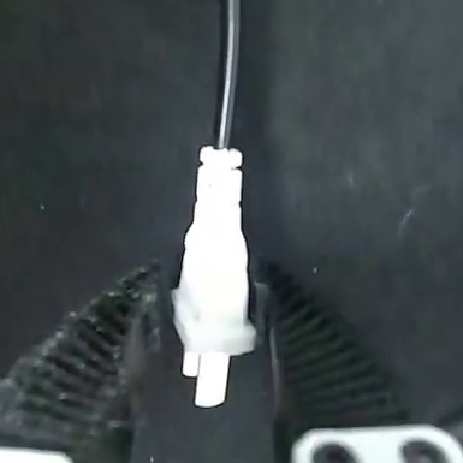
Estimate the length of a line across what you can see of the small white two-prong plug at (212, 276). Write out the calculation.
Physical size ≈ 1.5 cm
Edges: (179, 279), (247, 273)
Size in the image = √((247 − 179)² + (279 − 273)²) = 68 px
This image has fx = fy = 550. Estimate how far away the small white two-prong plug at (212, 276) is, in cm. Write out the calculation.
Depth = focal length × physical size ÷ size in the image = 550 × 1.5 ÷ 68 = 12.1 cm
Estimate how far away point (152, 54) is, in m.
0.113
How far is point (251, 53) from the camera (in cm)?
11.2
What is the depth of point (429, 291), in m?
0.130
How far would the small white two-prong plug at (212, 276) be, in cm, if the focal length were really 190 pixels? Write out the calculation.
Depth = focal length × physical size ÷ size in the image = 190 × 1.5 ÷ 68 = 4.2 cm
